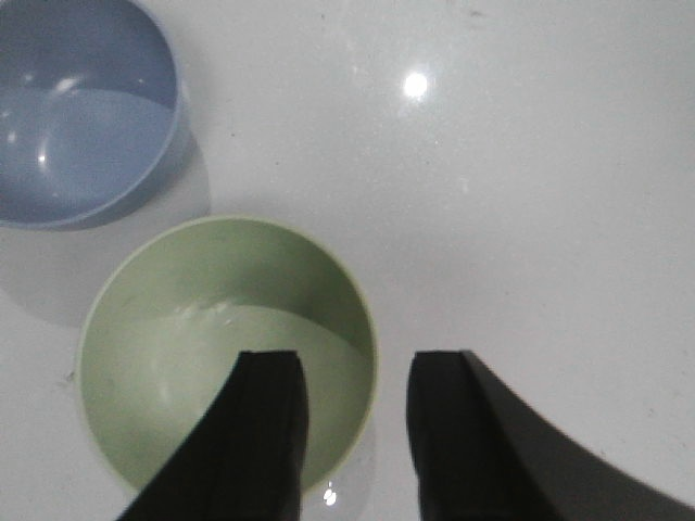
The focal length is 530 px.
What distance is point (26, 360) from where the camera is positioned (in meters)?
0.29

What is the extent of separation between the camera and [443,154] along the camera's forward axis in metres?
0.30

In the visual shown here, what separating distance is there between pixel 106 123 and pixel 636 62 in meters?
0.31

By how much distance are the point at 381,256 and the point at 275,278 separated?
0.06 meters

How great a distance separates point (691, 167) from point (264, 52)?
0.25 m

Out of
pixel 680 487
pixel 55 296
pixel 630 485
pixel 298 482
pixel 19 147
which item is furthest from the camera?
pixel 19 147

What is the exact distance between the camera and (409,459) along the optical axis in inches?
10.66

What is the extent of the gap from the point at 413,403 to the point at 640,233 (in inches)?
9.27

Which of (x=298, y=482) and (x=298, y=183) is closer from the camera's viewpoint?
(x=298, y=482)

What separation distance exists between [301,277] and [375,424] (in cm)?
8.6

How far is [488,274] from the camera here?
0.29 metres

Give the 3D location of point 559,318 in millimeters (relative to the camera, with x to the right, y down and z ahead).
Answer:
(113, 37, 280)

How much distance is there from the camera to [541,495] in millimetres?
69

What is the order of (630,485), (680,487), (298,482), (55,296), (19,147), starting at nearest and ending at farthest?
(630,485)
(298,482)
(680,487)
(55,296)
(19,147)

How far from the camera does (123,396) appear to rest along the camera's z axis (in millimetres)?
250

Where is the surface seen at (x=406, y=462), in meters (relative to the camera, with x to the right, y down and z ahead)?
(0.032, 0.108, 0.270)

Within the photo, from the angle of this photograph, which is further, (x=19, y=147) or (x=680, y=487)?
(x=19, y=147)

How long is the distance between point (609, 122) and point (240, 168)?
0.691 ft

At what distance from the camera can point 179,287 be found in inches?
10.50

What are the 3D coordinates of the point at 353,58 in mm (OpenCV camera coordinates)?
(6, -114, 322)

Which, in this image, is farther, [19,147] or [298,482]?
[19,147]

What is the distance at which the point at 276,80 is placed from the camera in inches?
12.67

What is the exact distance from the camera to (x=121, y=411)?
246 mm
